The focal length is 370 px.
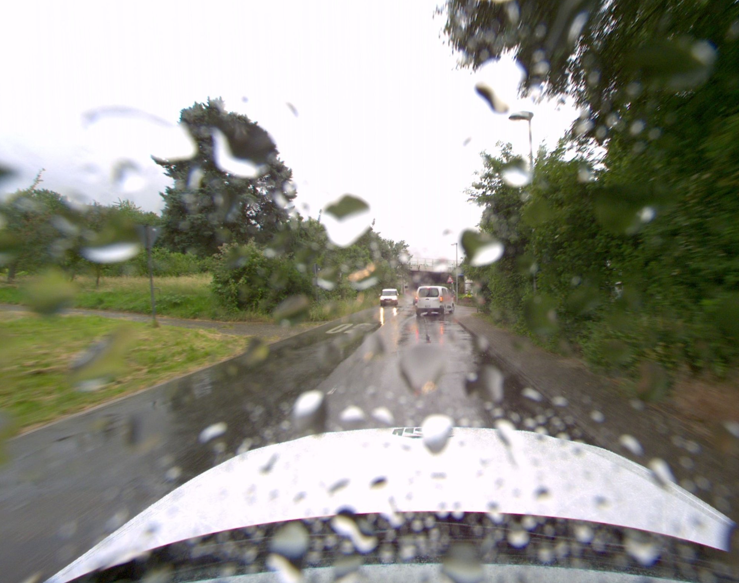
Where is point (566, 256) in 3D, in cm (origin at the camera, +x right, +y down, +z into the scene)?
(387, -67, 674)

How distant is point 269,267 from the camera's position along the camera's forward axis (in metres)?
19.8

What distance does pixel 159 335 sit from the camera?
402 inches

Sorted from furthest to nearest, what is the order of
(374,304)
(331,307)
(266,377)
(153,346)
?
(374,304) → (331,307) → (266,377) → (153,346)

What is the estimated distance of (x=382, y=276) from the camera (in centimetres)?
6495

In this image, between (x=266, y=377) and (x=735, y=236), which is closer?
(x=735, y=236)

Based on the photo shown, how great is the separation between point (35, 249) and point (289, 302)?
14.9 m

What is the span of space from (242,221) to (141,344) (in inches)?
624

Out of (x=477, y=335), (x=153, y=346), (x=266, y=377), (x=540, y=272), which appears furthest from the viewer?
(x=266, y=377)

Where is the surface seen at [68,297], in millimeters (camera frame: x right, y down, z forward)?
(-15195, 284, 21192)

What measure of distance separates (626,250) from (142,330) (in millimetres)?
11302

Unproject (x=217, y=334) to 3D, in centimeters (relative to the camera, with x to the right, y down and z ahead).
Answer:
(-487, 139, 1292)

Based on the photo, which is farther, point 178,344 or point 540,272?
point 178,344

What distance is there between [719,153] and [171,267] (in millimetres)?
57904

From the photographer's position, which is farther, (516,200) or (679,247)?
(516,200)

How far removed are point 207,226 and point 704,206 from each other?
21186 millimetres

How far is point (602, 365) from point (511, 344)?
11.0 feet

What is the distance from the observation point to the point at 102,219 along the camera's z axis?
25993mm

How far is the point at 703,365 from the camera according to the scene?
13.1 feet

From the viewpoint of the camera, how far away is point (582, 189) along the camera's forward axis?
621 cm

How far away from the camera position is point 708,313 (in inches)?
156

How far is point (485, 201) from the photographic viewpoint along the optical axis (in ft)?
34.0

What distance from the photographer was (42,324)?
1178 cm
